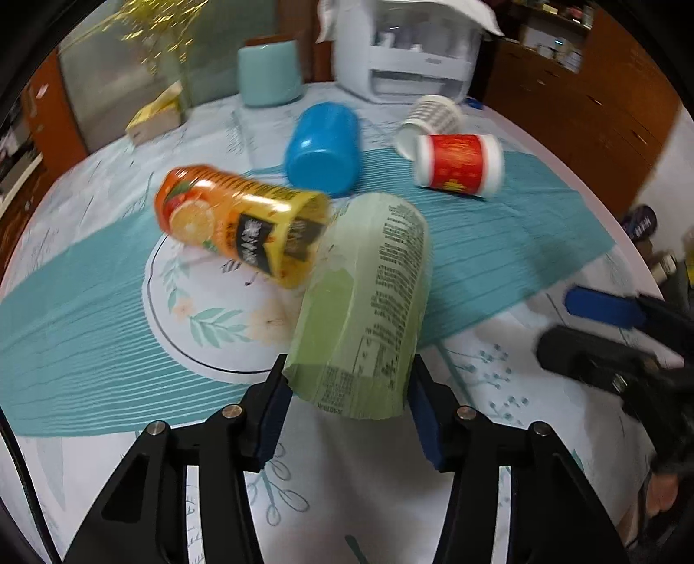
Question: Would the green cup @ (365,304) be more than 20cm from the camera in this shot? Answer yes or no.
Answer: No.

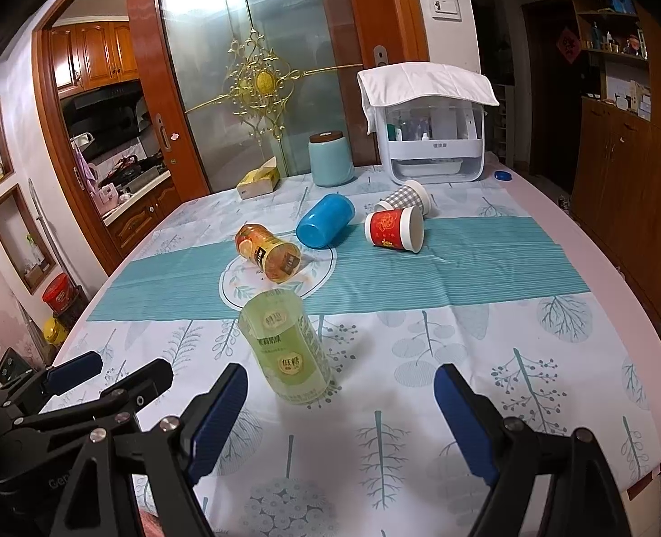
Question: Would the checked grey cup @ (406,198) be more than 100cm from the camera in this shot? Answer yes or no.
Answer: No.

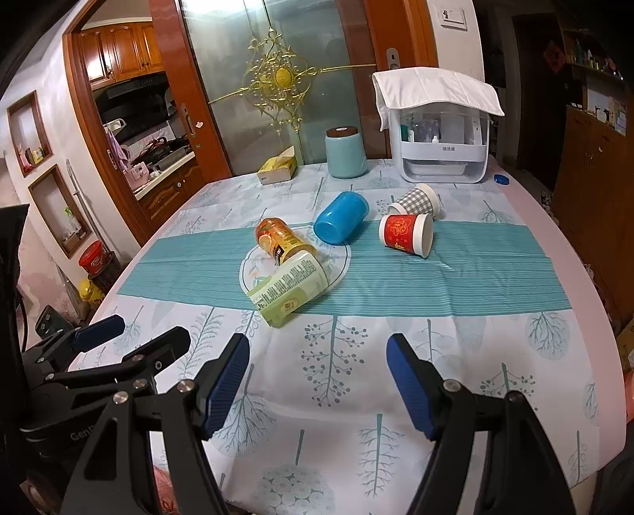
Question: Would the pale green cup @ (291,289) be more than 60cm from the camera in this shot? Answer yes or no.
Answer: No.

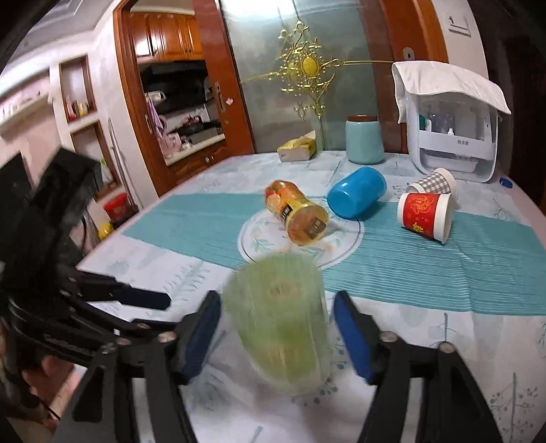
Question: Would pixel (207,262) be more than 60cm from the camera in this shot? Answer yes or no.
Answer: No.

